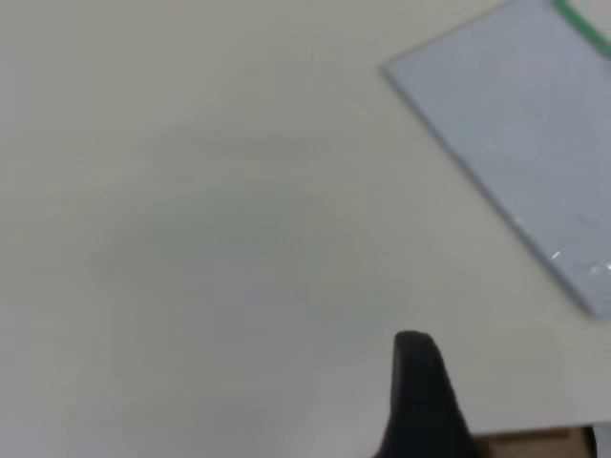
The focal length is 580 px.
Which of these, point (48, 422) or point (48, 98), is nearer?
point (48, 422)

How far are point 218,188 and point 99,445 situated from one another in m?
0.230

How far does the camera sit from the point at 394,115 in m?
0.573

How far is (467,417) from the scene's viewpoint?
467 mm

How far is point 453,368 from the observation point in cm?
48.1

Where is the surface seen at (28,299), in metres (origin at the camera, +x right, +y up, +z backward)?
(-0.229, -0.051, -0.476)

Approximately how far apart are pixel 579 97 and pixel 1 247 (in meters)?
0.549

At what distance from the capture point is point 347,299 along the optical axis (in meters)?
0.497

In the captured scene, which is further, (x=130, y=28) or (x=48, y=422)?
(x=130, y=28)

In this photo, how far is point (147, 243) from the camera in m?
0.502

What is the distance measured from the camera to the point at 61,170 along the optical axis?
52.3 centimetres

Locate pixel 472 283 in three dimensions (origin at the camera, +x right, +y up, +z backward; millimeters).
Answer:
(139, -42, -511)

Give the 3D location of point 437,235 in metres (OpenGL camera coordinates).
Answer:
(0.113, 0.001, -0.526)

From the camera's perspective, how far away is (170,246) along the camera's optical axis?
1.650ft

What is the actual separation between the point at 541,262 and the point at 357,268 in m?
0.163

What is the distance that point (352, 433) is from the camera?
17.95 inches

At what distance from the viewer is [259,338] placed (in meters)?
0.478

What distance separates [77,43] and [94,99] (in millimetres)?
69

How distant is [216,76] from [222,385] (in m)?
0.298

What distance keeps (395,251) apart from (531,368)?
14.7cm

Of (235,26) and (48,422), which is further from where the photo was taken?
(235,26)
